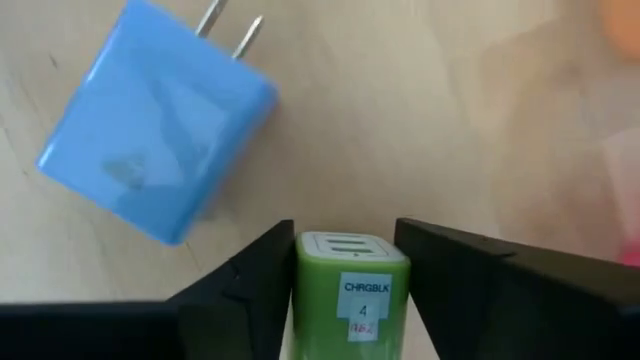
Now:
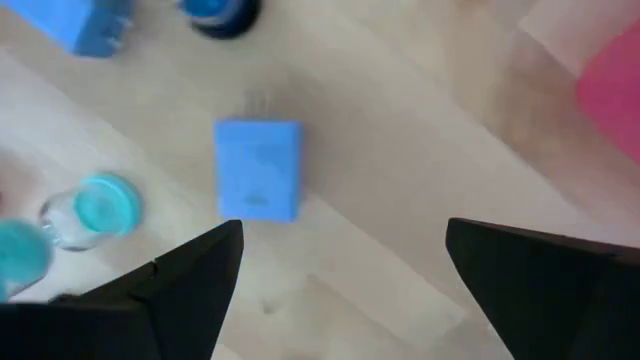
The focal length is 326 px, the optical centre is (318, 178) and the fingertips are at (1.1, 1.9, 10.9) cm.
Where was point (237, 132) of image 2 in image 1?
[162, 39]
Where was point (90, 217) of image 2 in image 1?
out of view
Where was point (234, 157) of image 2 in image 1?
[128, 78]
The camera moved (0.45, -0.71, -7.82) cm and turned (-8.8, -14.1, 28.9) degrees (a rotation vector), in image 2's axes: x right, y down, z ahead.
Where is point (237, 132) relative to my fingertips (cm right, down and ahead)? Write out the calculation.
Match in image 1: (162, 39)
Lens distortion: small
With the camera's turn undone = (162, 39) rotated by (8.8, 14.1, -28.9) degrees = (187, 68)
Shift in y = 68 - 132 = -64 px
Pixels from centre = 68 - 178 = -110 px
Depth = (focal length × move down - pixels from centre × move ahead) / shift = (326 × (-0.71) - (-110) × (-7.82)) / (-64) = (-231.46 - 860.2) / (-64) = -1091.66 / (-64) = 17.1 cm
Right of the camera = (x - centre x) × depth / focal length = (237 - 318) × 17.1 / 326 = -4.2 cm
Down from the camera = (y - centre y) × depth / focal length = (132 - 178) × 17.1 / 326 = -2.4 cm
Offset = (right, down, depth) - fingertips = (-4.2, -2.4, 17.1) - (1.1, 1.9, 10.9) = (-5.3, -4.3, 6.2) cm
Between the fingers? no
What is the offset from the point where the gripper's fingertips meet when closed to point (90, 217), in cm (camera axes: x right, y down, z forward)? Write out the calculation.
Match in image 1: out of view, so can't triangulate
Depth ≈ 20.1 cm
Right of the camera ≈ -14.2 cm
Down from the camera ≈ 2.5 cm
Offset = (right, down, depth) - fingertips = (-14.2, 2.5, 20.1) - (1.1, 1.9, 10.9) = (-15.3, 0.6, 9.2) cm
Between the fingers? no
